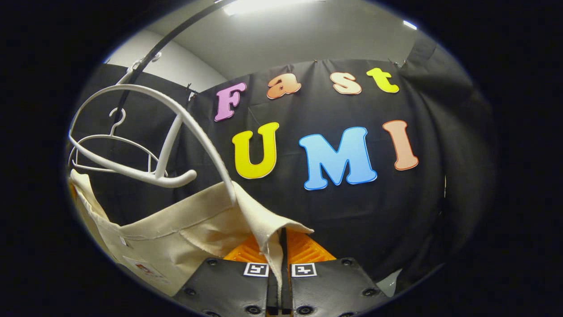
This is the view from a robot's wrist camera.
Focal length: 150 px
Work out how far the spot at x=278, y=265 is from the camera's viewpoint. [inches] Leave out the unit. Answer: 2.7
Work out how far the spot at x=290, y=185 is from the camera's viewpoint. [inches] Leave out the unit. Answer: 26.1
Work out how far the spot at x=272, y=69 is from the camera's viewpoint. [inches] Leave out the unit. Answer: 35.7
